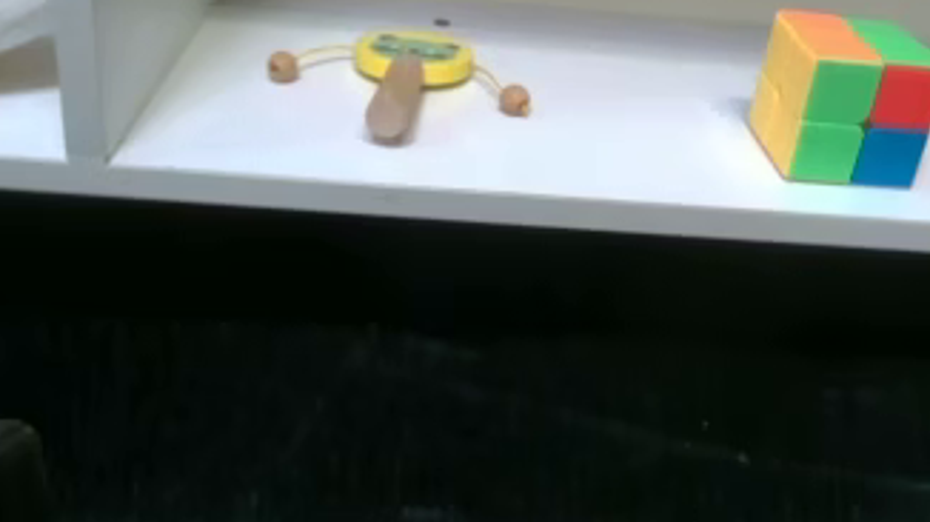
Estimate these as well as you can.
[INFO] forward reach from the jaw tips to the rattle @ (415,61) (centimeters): 27.9
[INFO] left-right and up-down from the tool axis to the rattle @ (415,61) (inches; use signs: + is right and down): [-1.5, 2.8]
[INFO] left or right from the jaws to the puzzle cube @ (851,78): right
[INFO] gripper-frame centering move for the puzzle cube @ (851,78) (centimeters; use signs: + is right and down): [11.8, 5.4]
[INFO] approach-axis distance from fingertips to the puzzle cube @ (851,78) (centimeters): 22.5
